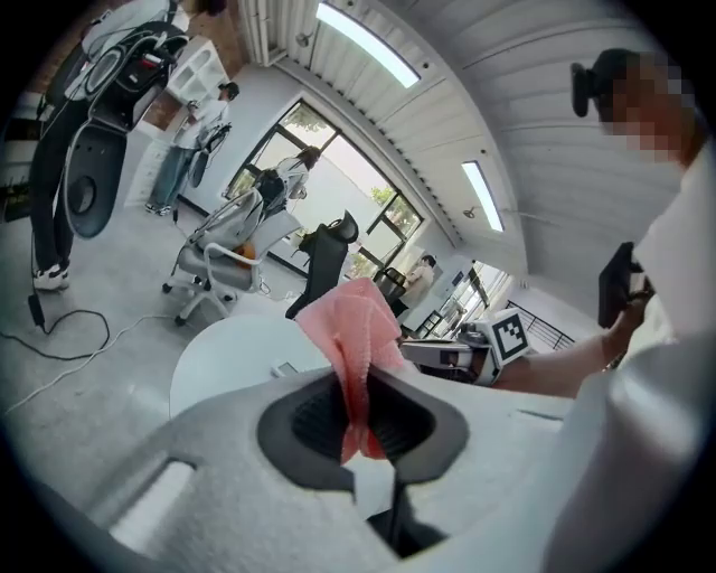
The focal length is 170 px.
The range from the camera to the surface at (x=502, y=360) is 17.7 cm.
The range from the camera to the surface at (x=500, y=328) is 19.0 cm.
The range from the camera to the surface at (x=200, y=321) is 87.8 cm.
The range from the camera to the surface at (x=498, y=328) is 19.1 cm.
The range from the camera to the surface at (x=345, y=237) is 113.2 cm.
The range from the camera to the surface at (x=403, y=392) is 6.8 cm.
